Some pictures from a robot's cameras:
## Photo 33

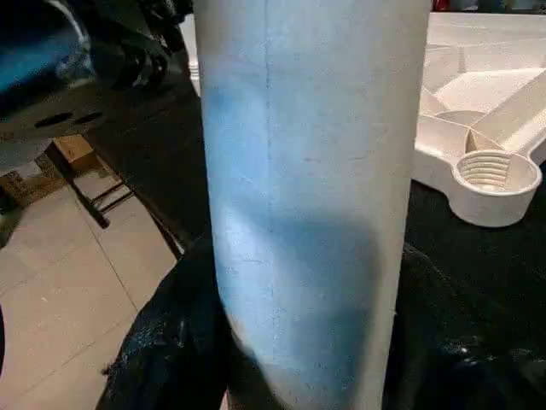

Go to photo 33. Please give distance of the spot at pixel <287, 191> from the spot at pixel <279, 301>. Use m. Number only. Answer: 0.022
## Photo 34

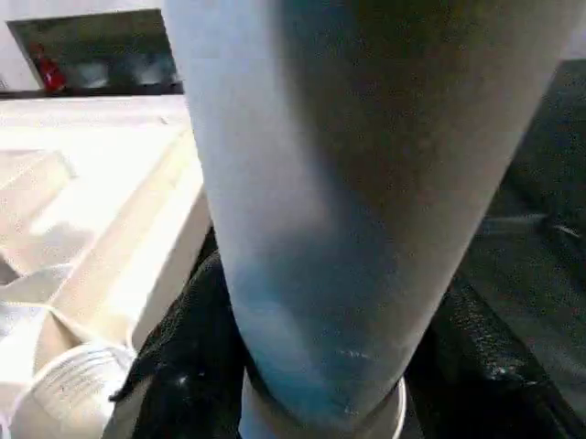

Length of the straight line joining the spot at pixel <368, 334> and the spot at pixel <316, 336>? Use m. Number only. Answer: 0.009
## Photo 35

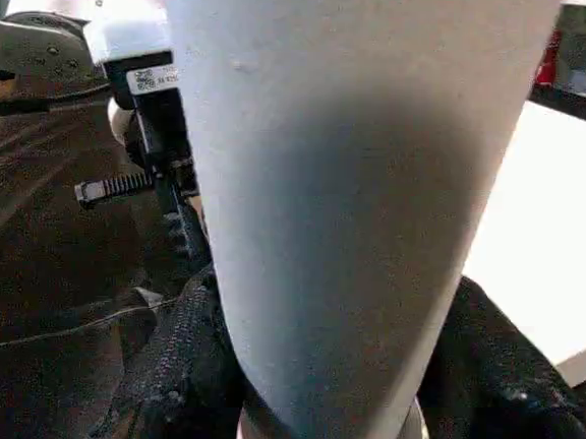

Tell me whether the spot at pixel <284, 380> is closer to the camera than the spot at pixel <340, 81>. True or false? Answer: false
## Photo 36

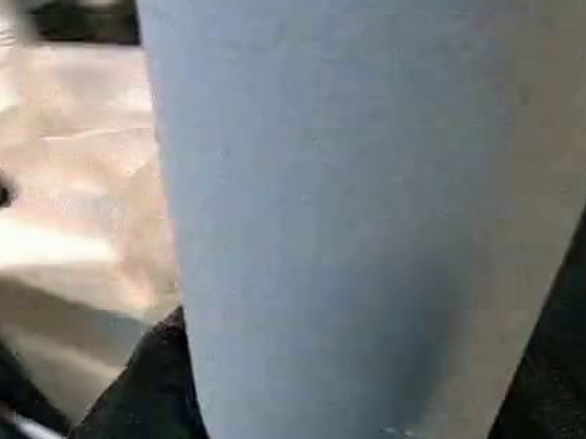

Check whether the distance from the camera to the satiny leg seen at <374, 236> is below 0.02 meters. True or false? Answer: false
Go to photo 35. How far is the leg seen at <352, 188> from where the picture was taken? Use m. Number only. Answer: 0.048
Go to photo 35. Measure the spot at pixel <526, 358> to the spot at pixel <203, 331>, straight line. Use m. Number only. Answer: 0.057
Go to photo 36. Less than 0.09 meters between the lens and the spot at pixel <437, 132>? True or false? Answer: true
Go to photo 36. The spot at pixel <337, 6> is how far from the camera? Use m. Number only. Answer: 0.039
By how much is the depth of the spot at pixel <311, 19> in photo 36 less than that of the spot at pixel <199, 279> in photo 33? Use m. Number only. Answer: 0.035
